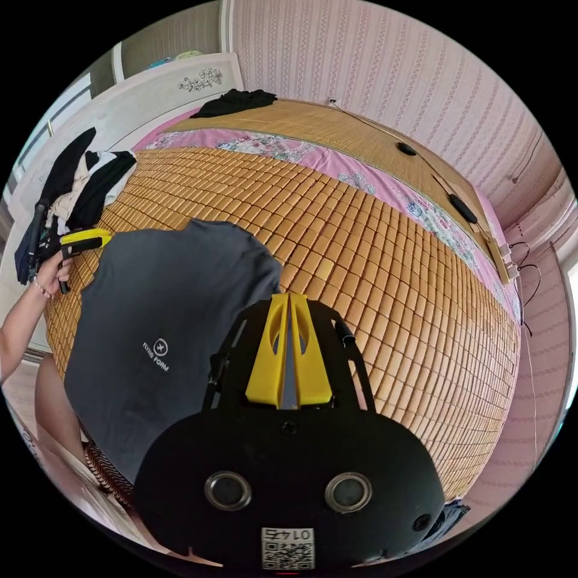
- Can you see whether pixel [294, 425] or pixel [431, 303] is farther from the camera?
- pixel [431, 303]
- Would you say pixel [176, 242] or pixel [151, 304] is farther from the camera?
- pixel [176, 242]
- From the camera's point of view, is pixel [191, 309] more than 40 cm away? Answer yes or no.
- no
